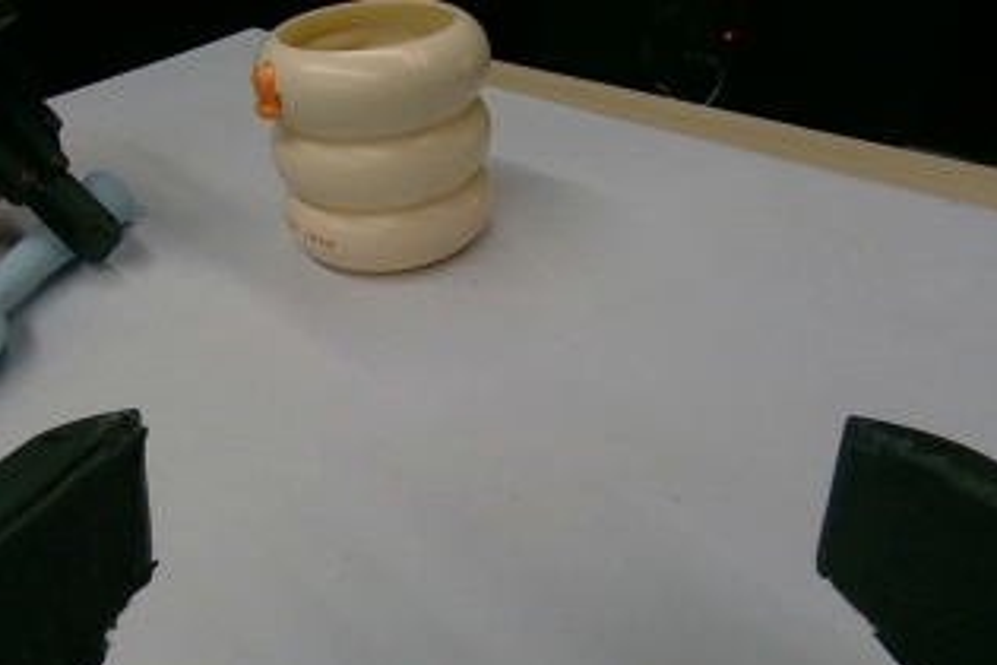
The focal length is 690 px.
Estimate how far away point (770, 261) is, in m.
0.307
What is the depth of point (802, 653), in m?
0.177
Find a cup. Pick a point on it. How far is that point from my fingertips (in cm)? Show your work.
Where the fingertips would meet: at (468, 420), depth ≈ 11.2 cm
Cup: at (371, 71), depth ≈ 26.4 cm
Ahead = object depth - fingertip depth = 26.4 - 11.2 = 15.2 cm
Right of the fingertips ≈ -2.5 cm
Down from the fingertips ≈ -12.5 cm
Straight-line distance = √(ahead² + right² + down²) = √(15.2² + (-2.5)² + (-12.5)²) = 19.8 cm
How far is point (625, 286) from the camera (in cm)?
30.2
